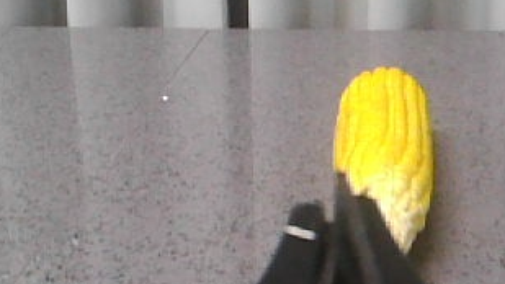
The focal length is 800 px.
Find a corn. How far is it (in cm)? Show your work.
Pixel: (386, 142)
Endpoints: (334, 159), (433, 159)
Size in pixels = 433 − 334 = 99 px
True size ≈ 4.7 cm
Distance = focal length × true size / size in pixels = 800 × 4.7 / 99 = 38.0 cm
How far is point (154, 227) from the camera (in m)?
0.383
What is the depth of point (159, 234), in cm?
37.6
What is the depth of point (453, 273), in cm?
34.2
